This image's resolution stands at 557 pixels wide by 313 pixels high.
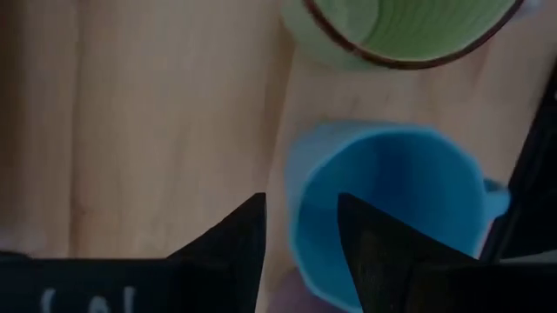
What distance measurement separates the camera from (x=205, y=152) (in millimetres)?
197

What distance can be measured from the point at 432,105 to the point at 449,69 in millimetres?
27

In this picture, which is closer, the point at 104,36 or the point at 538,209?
the point at 104,36

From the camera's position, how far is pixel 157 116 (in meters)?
0.187

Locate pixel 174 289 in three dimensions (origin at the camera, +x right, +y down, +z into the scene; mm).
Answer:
(-13, 16, 35)

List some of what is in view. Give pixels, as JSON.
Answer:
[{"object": "blue mug", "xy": [392, 209]}]

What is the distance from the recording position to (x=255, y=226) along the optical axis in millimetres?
80

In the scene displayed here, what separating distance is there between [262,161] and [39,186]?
6.04 inches

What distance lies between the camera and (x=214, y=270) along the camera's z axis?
0.162ft

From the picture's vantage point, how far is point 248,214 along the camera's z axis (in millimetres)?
85

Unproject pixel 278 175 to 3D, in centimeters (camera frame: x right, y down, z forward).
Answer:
(-0.1, 1.2, 20.6)

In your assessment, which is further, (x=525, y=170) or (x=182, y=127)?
(x=525, y=170)

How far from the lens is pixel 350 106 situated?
0.198 m

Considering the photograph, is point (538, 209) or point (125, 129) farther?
point (538, 209)

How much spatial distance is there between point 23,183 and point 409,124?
0.273m

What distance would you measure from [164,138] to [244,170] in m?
0.058

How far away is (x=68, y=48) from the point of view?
0.563 ft

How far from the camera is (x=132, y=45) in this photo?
0.574ft
